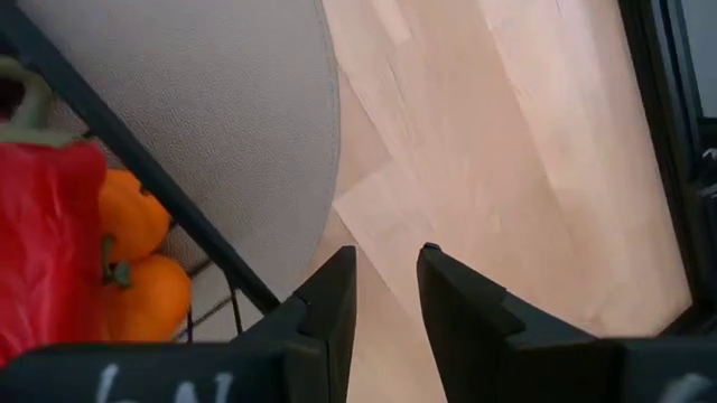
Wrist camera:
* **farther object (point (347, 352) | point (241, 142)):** point (241, 142)
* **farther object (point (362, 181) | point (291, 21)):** point (362, 181)
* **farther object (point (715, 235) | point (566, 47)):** point (715, 235)
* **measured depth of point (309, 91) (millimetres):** 198
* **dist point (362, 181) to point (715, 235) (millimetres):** 344
